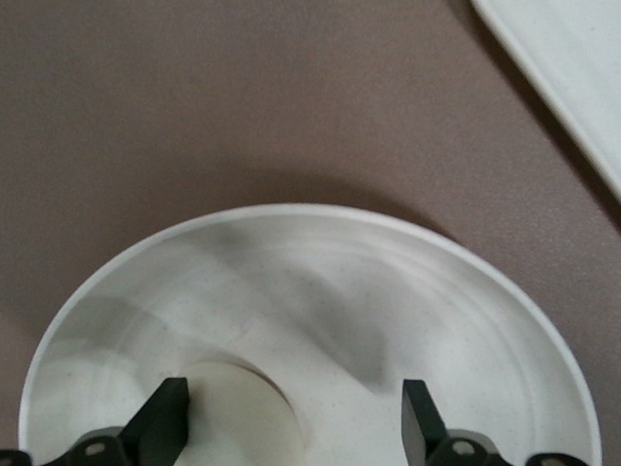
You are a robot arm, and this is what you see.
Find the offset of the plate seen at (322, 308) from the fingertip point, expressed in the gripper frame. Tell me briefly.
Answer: The move is 10 millimetres to the right, 40 millimetres up and 2 millimetres back.
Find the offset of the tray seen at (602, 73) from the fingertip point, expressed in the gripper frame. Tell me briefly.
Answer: The move is 92 millimetres to the right, 114 millimetres up and 22 millimetres back.
